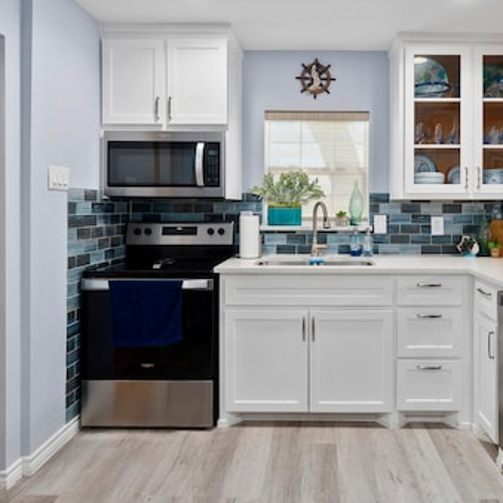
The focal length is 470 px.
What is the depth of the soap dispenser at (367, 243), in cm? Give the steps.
Opposite edges: (366, 228), (368, 256)
Actual size ≈ 19.3 cm
Size in the image = sqrt((368 - 366)^2 + (256 - 228)^2) = 28 px
Depth = focal length * actual size / size in the image = 470 * 19.3 / 28 = 324.0 cm
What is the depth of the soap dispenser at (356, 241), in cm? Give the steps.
Opposite edges: (356, 229), (355, 256)
Actual size ≈ 18.4 cm
Size in the image = sqrt((356 - 355)^2 + (256 - 229)^2) = 27 px
Depth = focal length * actual size / size in the image = 470 * 18.4 / 27 = 320.3 cm
